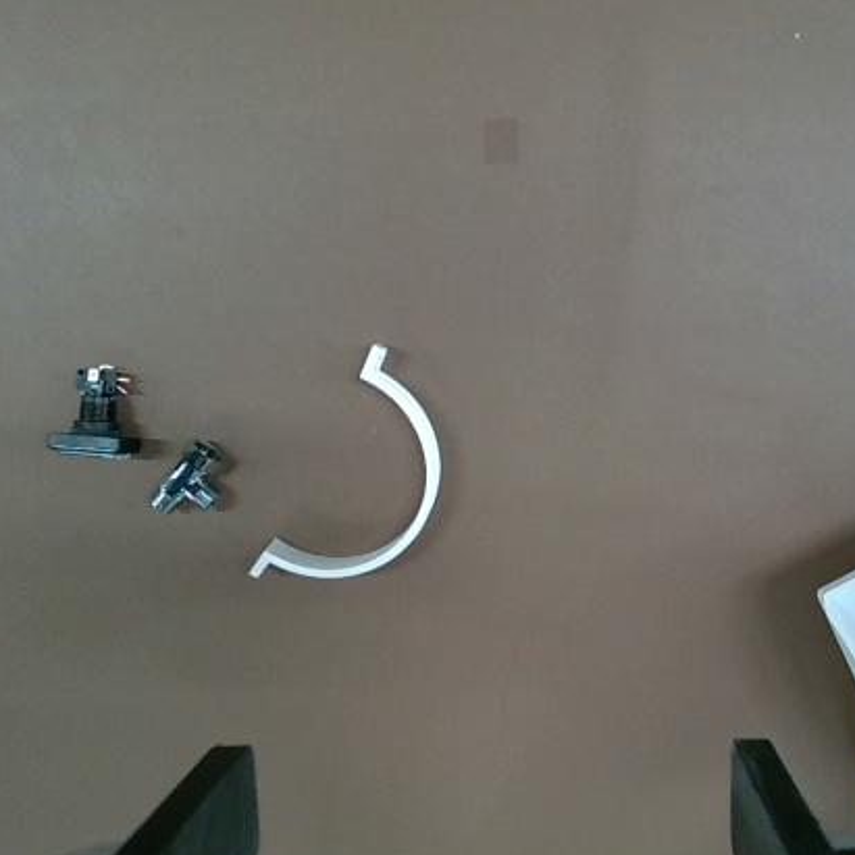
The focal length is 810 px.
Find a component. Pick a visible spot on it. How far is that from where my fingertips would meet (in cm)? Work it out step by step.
Where the fingertips would meet: pixel (498, 761), depth ~ 16.4 cm
Component: pixel (96, 435), depth ~ 57.8 cm
Forward = object depth - fingertip depth = 57.8 - 16.4 = 41.4 cm
Right of the fingertips ~ -31.6 cm
Down from the fingertips ~ -7.7 cm
Total distance = sqrt(forward**2 + right**2 + down**2) = sqrt(41.4**2 + (-31.6)**2 + (-7.7)**2) = 52.6 cm
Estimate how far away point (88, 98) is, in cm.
55.1
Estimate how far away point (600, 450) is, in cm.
60.3
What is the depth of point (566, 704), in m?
0.64
